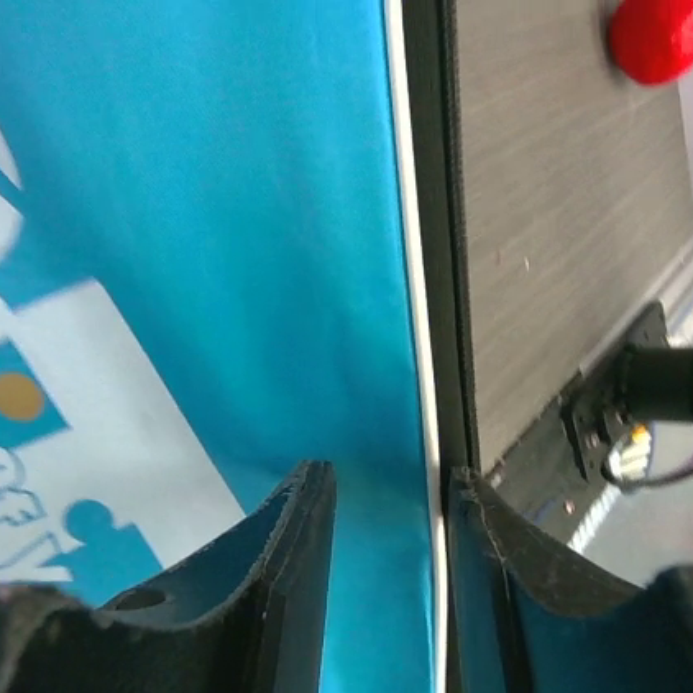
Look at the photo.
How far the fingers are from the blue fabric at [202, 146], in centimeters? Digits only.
8.4
